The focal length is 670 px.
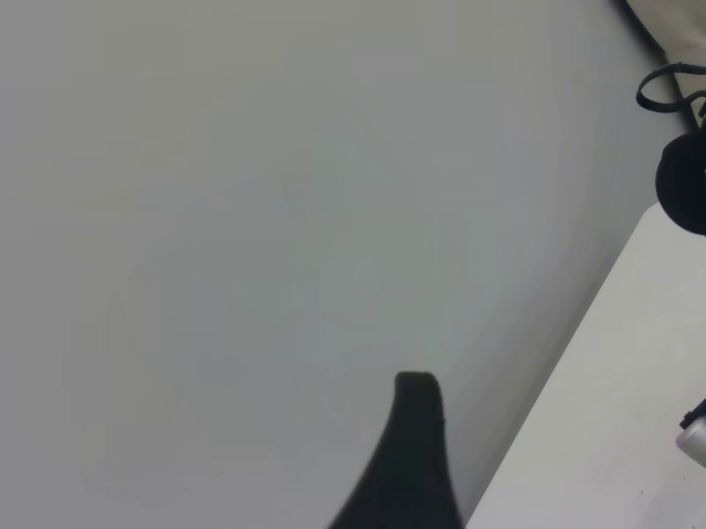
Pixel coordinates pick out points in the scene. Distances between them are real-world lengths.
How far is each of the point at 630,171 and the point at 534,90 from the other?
0.717 ft

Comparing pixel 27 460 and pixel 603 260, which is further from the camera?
pixel 603 260

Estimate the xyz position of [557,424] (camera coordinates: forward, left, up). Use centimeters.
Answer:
(77.7, -22.5, -17.4)

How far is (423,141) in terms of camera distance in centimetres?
72.2

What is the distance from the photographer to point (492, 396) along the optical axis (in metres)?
0.80

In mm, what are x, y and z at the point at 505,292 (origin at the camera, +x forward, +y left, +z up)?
(806, -173, -24)

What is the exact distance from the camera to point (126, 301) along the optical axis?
54.2 centimetres

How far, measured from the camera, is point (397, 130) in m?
0.70

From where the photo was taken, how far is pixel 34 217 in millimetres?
502

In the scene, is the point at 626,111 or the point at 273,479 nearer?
the point at 273,479

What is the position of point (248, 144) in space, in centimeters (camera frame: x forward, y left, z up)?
(60.0, 9.9, 11.4)

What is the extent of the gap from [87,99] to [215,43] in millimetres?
121

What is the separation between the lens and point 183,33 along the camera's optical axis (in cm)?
56.4

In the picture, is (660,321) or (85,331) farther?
(660,321)

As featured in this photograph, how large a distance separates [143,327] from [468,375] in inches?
14.95

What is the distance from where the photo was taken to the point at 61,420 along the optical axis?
517 mm

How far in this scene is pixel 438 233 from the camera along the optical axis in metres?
0.74

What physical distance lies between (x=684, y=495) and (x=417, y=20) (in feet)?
1.74

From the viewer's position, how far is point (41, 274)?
505mm

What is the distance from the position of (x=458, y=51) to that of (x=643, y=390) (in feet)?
1.38

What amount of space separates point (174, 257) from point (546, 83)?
1.739ft
